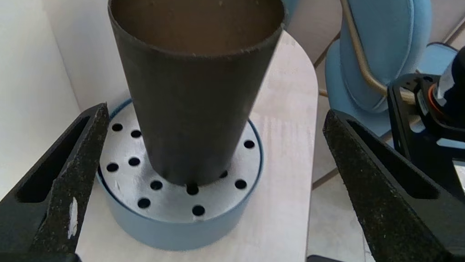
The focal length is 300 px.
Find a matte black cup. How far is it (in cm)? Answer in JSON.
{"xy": [198, 15], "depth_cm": 16.8}
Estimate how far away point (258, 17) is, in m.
0.15
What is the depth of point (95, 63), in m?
0.19
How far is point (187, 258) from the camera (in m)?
0.21
